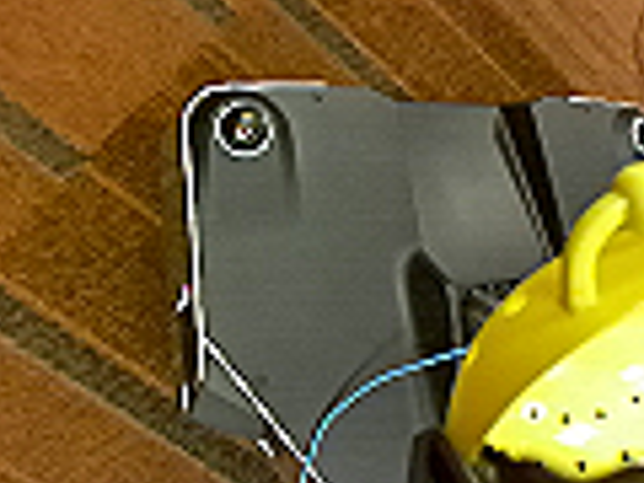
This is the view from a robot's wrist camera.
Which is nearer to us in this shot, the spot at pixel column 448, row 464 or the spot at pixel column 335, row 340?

The spot at pixel column 448, row 464, by the look of it.

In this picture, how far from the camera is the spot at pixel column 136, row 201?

Depth: 716mm.

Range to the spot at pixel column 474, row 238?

It's about 549mm away.

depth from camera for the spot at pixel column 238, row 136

I'd say 480mm.

